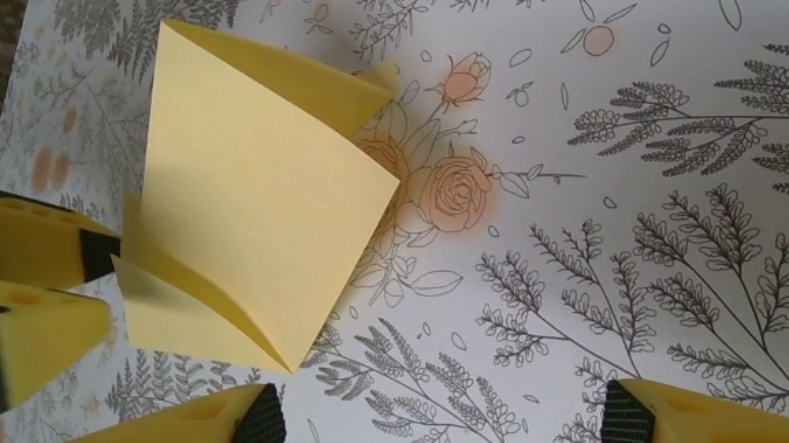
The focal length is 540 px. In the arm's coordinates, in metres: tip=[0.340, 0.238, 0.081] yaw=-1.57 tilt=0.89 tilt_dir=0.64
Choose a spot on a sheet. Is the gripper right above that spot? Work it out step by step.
Sheet: pixel (257, 192)
Where the gripper would land: (587, 377)
Error right in the image ≈ -0.104 m
Error up in the image ≈ 0.063 m
Image right, in the arm's axes = (cos(yaw), sin(yaw)) = (cos(-1.57), sin(-1.57)) = (0.001, -1.000)
Image up, in the arm's axes = (-sin(yaw), cos(yaw)) = (1.000, 0.001)
Move = error right × image right + error up × image up = -0.104 × (0.001, -1.000) + 0.063 × (1.000, 0.001) = (0.063, 0.104) m
Goal = tip + move = (0.340, 0.238) + (0.063, 0.104) = (0.403, 0.342) m
Length of the move = √(0.063² + 0.104²) = 0.122 m
Lined up (within 0.02 m)? 0.122 ≥ 0.02, so no
